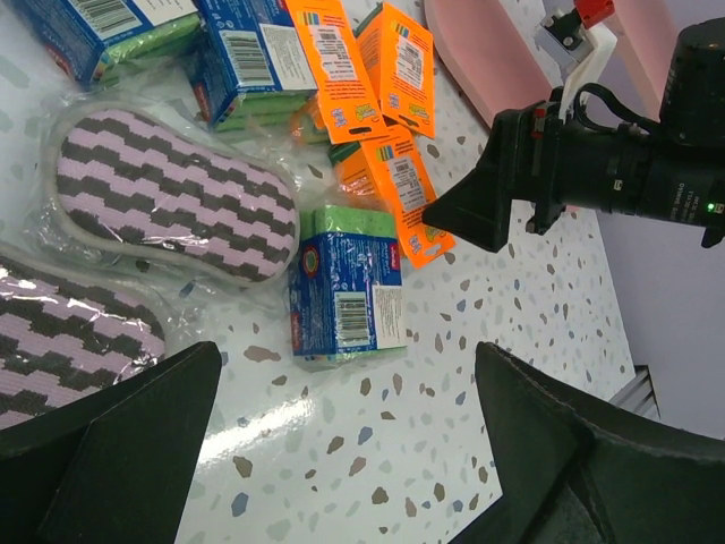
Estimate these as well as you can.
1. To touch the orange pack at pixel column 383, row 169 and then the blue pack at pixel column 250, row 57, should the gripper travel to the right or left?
left
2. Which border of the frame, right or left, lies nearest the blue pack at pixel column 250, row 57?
left
